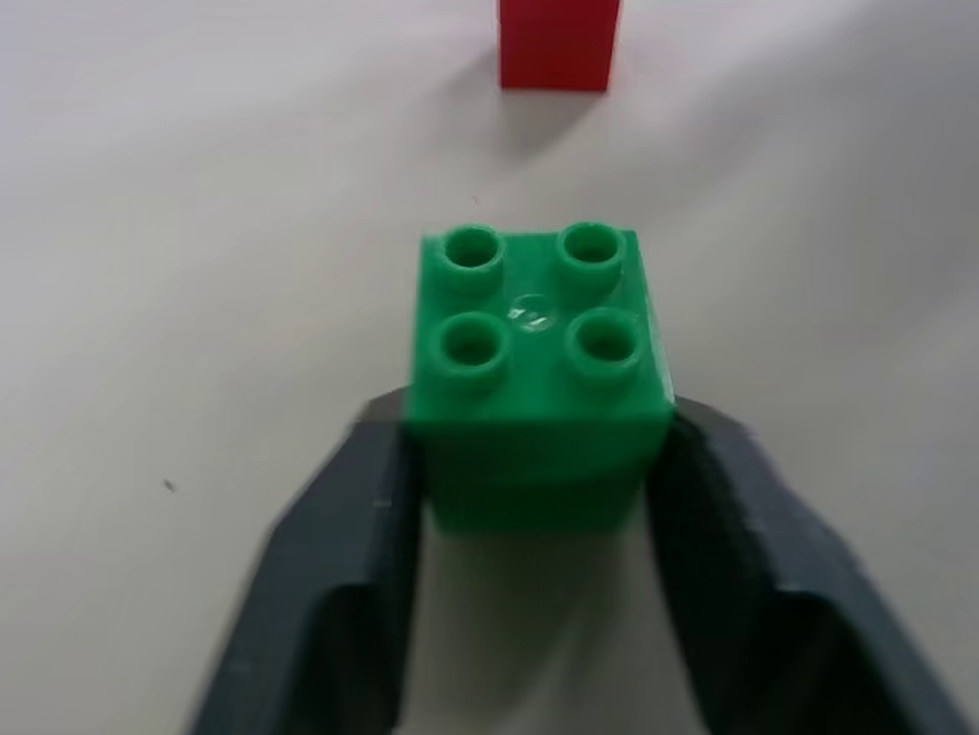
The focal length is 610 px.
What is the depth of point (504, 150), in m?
0.158
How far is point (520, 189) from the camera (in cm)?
14.9
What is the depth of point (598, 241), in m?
0.089
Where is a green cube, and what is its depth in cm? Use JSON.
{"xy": [542, 394], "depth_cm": 7.7}
